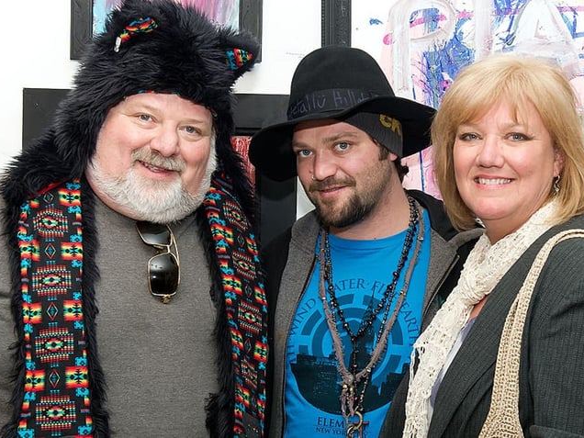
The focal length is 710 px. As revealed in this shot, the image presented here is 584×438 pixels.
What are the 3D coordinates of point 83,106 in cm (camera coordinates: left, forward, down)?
(55, 188, -29)

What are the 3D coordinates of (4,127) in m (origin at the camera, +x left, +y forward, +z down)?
(0.99, 2.49, -0.32)

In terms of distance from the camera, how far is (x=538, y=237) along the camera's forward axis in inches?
58.8

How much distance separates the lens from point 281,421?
2.06 m

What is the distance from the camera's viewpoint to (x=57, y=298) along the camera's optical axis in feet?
5.86

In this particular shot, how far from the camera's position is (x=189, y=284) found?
201 cm

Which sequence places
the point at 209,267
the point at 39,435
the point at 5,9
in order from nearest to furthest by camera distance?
the point at 39,435
the point at 209,267
the point at 5,9

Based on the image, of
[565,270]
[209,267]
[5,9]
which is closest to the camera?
[565,270]

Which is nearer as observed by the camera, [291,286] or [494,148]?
[494,148]

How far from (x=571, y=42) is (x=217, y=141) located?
1.20 meters

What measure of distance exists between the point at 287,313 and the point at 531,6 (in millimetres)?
1273

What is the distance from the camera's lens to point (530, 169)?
1.53 meters

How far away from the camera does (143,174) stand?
191 centimetres

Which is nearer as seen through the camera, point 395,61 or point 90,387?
point 90,387

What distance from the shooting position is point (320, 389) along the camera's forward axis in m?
2.02

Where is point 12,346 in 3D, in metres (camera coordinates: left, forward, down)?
(0.67, 1.74, 0.31)

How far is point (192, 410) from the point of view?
1.89 meters

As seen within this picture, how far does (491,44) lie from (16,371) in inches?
68.5

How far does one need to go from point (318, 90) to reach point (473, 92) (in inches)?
24.7

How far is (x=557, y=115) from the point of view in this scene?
1502mm

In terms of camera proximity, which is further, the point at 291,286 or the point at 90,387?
the point at 291,286

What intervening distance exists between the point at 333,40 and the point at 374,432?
1276 mm

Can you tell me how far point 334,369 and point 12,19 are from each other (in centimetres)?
162
